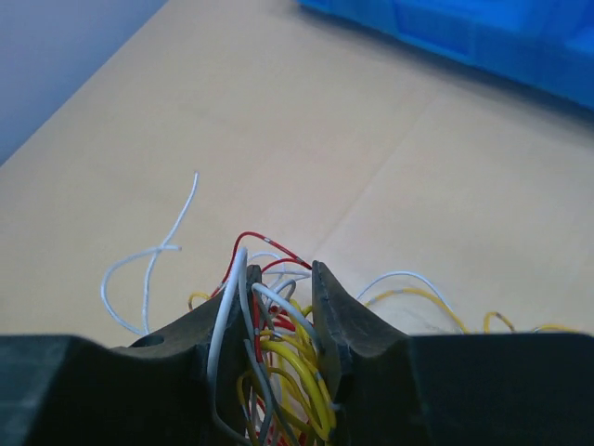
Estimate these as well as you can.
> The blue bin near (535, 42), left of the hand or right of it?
right
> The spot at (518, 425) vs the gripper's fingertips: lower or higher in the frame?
lower
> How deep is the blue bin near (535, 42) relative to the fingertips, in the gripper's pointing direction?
12.5cm
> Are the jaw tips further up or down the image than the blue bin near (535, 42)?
down
